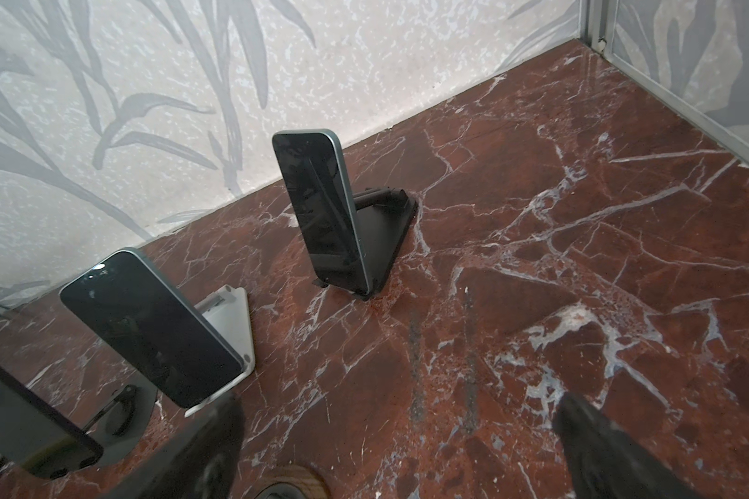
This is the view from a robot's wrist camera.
1. Suppose the white stand @ [238, 320] gets nudged to the left in the picture; would it end up more centred?
(1) no
(2) yes
(1)
2. If the camera pans right, will the white stand @ [238, 320] drift toward the middle of the frame?
(1) no
(2) yes
(1)
